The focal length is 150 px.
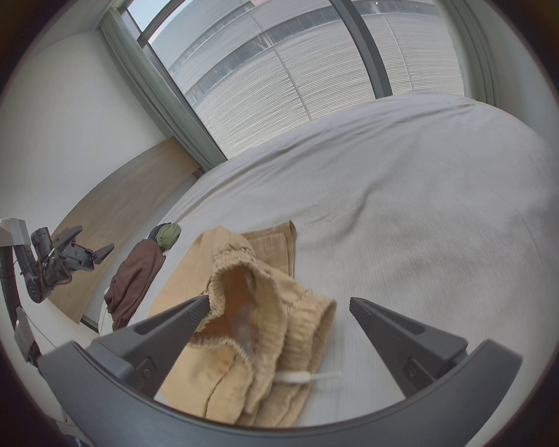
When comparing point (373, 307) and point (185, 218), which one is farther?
point (185, 218)

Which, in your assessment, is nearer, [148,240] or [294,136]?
[148,240]

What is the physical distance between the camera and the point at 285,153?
49.8 centimetres

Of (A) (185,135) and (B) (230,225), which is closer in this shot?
(B) (230,225)

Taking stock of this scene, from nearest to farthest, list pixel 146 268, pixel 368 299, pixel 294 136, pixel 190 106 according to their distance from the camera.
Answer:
1. pixel 368 299
2. pixel 146 268
3. pixel 294 136
4. pixel 190 106

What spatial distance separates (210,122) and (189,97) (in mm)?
312

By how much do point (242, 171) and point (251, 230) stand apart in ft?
1.259

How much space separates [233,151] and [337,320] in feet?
4.717

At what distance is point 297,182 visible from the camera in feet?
1.002

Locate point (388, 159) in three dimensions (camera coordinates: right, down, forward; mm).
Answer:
(191, -112, 216)

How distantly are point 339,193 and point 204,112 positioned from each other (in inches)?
56.33

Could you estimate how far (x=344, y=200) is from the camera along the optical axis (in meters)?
0.200

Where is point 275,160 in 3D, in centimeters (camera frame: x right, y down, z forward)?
(-1.3, -21.1, 48.6)

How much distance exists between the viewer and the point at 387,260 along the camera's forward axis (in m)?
0.118

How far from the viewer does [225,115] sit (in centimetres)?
104.4

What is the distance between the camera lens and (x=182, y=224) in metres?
0.520

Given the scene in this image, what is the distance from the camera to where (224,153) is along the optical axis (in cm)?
127.6

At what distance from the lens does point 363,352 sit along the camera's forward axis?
80mm

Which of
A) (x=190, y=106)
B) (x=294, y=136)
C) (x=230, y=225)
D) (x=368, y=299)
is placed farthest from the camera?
(x=190, y=106)

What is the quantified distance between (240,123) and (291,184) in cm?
111.8

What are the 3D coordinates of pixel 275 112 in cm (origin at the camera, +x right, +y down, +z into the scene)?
(-2.9, -84.4, 99.4)

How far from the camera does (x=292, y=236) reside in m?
0.196

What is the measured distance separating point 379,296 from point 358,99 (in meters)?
1.280
